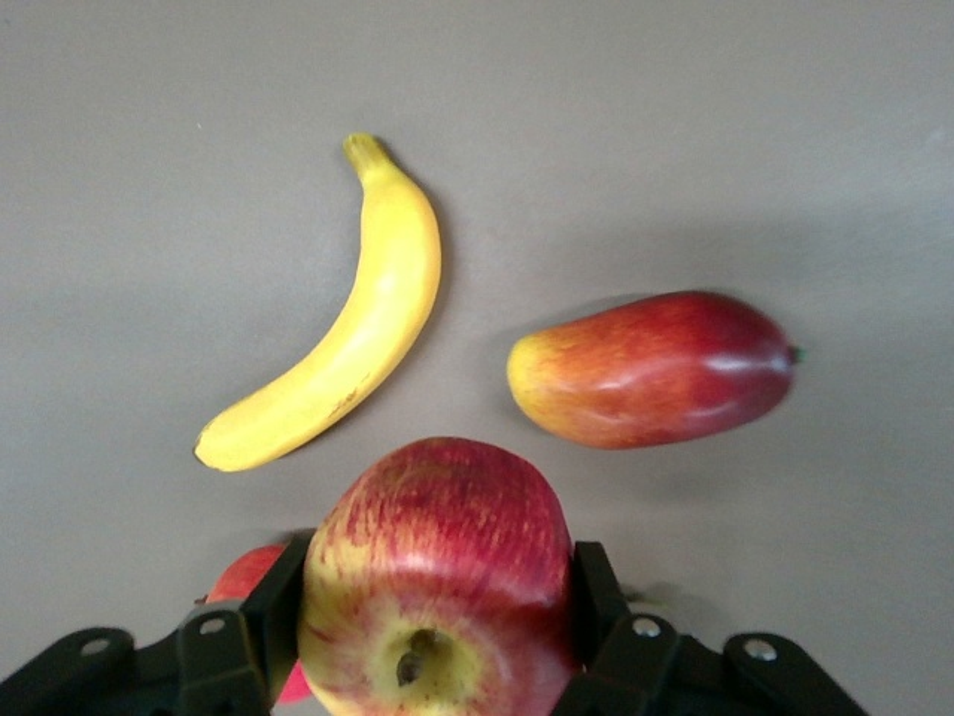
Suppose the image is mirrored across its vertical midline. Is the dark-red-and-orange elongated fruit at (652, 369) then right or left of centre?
left
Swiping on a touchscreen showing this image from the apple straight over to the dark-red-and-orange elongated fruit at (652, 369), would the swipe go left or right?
right
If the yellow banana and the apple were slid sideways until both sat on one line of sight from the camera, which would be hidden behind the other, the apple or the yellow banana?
the yellow banana
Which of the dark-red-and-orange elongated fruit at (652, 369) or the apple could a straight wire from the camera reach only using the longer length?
the dark-red-and-orange elongated fruit
